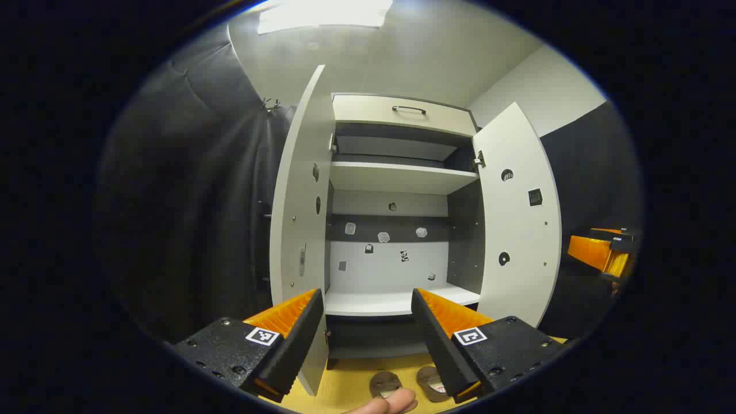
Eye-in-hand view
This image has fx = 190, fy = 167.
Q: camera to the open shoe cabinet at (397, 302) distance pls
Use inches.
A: Around 18.9 in
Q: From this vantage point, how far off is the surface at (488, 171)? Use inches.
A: Around 17.3 in
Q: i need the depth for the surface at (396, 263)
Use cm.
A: Around 68.2 cm
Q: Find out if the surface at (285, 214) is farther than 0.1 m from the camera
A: Yes
